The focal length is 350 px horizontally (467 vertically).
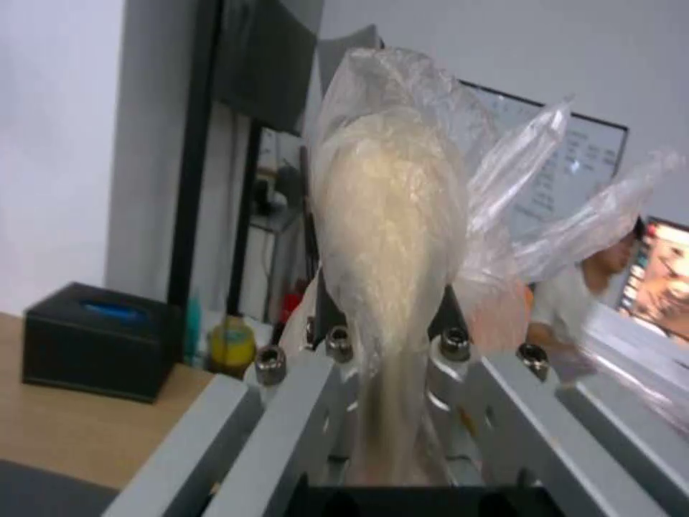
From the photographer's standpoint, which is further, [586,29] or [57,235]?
[586,29]

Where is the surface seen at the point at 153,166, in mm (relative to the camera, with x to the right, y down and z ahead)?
(-432, -153, 781)

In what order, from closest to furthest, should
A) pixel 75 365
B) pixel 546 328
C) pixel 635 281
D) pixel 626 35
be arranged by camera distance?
pixel 75 365
pixel 635 281
pixel 546 328
pixel 626 35

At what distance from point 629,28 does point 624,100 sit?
0.354 metres

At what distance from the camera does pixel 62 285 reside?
68.9cm

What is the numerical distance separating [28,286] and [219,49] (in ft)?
1.724

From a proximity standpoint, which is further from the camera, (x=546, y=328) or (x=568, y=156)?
(x=568, y=156)

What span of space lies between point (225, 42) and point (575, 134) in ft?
8.826

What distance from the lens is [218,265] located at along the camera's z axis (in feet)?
4.173

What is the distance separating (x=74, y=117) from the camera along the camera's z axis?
2.110 ft

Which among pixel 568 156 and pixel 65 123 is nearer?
pixel 65 123

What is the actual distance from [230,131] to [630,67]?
276.8cm

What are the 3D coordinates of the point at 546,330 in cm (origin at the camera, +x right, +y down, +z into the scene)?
(96.1, 26.2, 166.6)

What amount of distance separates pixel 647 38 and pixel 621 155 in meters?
0.590

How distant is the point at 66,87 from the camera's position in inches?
25.00

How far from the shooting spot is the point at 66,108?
641 mm

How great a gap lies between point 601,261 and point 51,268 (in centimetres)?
207.5

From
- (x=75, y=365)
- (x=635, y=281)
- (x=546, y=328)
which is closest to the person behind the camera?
(x=75, y=365)

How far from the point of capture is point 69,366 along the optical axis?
0.558 meters

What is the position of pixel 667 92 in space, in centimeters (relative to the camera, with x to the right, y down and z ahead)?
(223.6, -86.3, 241.3)

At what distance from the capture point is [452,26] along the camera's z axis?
2.508 metres

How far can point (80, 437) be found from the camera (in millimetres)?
499

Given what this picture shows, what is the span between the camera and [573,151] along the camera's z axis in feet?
8.462
